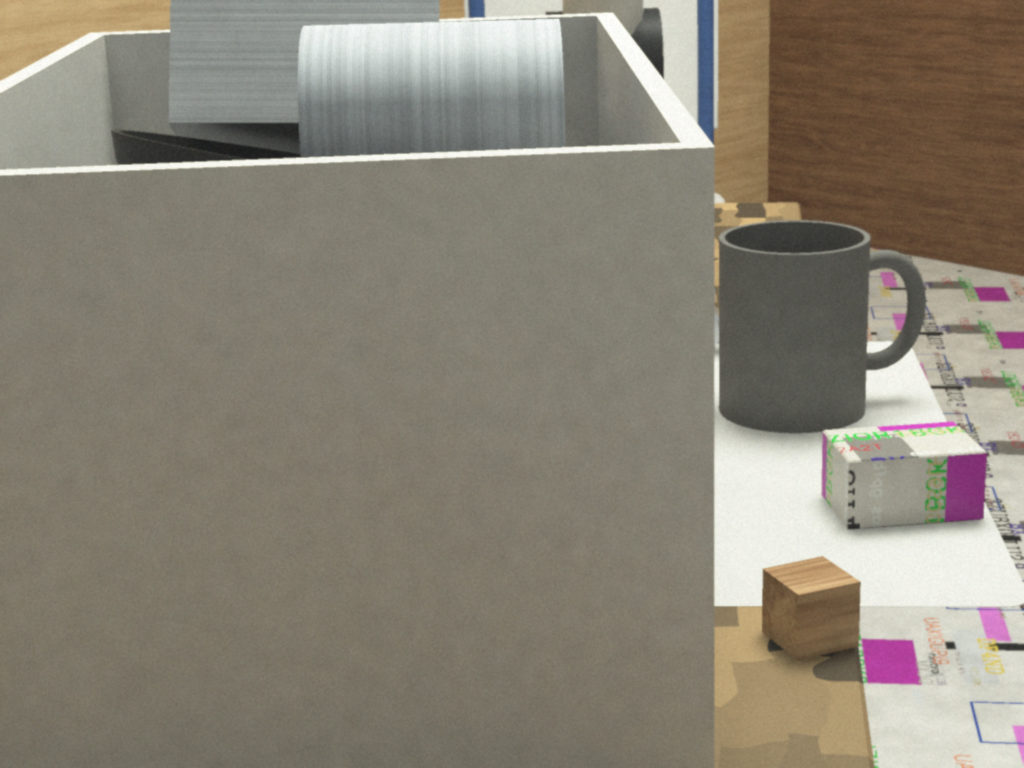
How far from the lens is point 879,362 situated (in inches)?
37.28

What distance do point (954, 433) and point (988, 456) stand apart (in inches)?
89.73

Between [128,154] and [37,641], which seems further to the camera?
[128,154]

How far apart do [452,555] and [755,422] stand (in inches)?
16.17

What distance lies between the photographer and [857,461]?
77.6cm

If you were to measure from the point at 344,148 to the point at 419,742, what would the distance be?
215mm

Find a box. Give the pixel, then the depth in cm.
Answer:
(903, 475), 78.1 cm

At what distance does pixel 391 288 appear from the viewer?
0.510m

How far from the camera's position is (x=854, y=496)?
0.781m

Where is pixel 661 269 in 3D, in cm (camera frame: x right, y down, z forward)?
(4.4, -3.4, 51.0)

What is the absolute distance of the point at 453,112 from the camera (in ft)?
2.049

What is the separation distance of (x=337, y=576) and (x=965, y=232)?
3897 mm

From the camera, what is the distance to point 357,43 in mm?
634

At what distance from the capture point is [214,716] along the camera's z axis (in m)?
0.552

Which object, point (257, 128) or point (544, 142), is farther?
point (257, 128)

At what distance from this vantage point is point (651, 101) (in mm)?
592

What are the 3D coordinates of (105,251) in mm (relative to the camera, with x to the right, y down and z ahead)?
(-119, -39, 505)

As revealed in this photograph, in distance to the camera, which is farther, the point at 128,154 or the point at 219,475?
the point at 128,154
